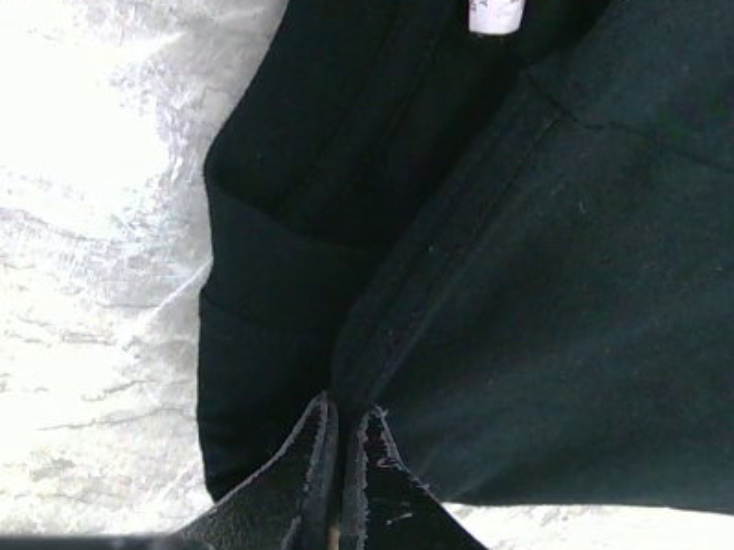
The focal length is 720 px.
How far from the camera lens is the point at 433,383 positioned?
0.538ft

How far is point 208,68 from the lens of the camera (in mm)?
139

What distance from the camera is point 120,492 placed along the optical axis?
181 millimetres

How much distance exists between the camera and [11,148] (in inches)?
5.54

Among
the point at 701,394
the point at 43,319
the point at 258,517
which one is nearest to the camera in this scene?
the point at 258,517

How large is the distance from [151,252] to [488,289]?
73 millimetres

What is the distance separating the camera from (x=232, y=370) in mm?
163

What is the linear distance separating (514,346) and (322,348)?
0.144 ft

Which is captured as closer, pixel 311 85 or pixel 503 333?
pixel 311 85

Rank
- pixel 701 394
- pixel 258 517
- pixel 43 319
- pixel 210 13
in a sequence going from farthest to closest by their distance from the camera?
1. pixel 701 394
2. pixel 43 319
3. pixel 210 13
4. pixel 258 517

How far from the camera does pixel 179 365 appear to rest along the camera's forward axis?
167 mm

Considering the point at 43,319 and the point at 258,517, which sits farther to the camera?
the point at 43,319

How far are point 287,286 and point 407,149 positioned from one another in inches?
1.50

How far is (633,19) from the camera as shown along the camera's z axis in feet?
0.457

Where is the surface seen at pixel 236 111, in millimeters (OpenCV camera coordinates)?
(-25, -31, 141)

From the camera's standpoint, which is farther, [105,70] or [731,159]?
[731,159]

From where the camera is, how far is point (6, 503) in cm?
17.8

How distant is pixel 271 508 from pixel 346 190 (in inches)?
3.09

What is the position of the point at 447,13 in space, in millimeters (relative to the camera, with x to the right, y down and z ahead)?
(15, -48, 137)

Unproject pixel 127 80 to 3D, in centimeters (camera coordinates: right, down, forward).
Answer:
(-4.5, -3.6, 13.8)

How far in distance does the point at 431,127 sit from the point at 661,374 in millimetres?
90

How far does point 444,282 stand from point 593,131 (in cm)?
4.4

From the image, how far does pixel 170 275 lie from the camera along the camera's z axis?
0.157 m
